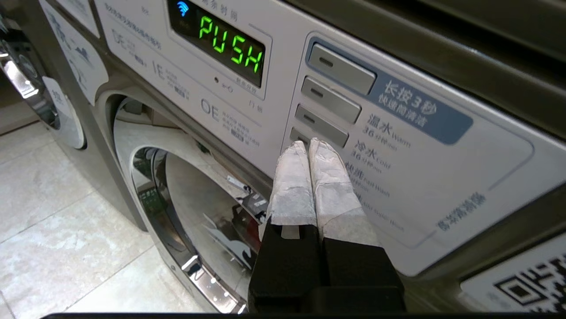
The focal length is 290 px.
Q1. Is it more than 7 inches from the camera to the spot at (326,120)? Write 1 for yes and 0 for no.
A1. 0

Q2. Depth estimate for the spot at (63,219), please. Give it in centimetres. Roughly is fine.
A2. ~103 centimetres

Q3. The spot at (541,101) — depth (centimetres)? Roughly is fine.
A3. ~9 centimetres

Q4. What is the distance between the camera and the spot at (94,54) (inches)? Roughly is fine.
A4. ~11 inches

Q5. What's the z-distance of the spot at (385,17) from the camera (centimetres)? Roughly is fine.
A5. ~10 centimetres

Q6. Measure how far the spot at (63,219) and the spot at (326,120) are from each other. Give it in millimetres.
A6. ~1237 millimetres

